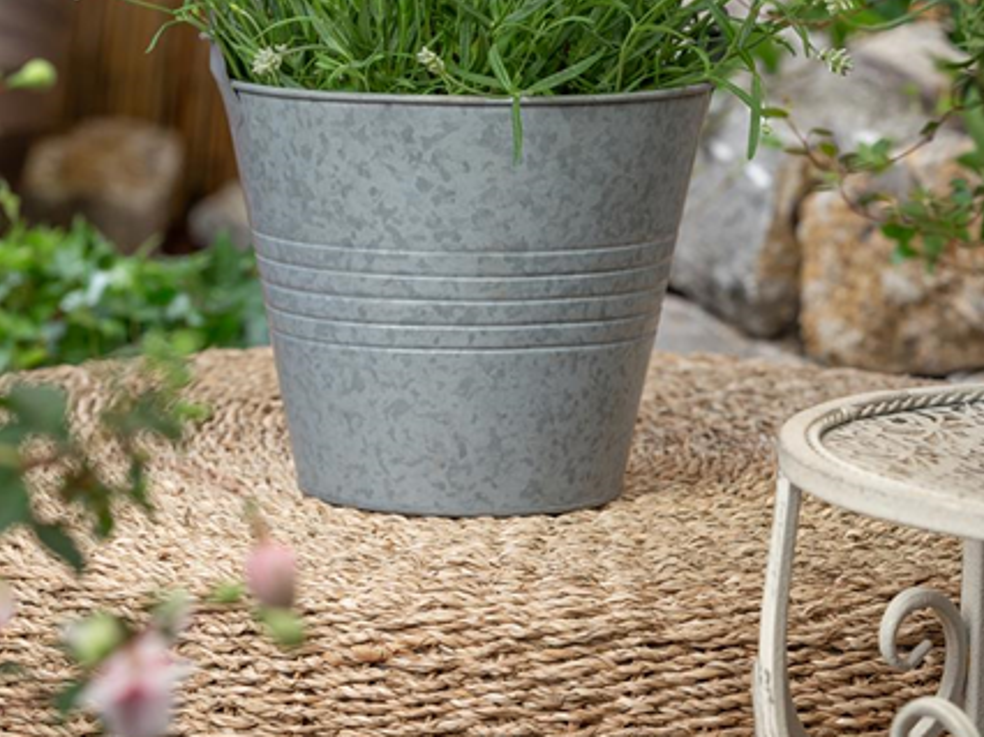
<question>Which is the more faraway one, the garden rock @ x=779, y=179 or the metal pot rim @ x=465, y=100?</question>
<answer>garden rock</answer>
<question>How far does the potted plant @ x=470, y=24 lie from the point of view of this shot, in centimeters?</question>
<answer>110.4</answer>
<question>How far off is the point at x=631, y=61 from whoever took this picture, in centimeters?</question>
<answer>113.0</answer>
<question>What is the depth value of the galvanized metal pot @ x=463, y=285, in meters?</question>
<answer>1.099</answer>
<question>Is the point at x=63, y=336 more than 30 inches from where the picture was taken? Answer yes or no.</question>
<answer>Yes.</answer>
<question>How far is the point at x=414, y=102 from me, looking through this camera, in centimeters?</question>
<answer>109.3</answer>
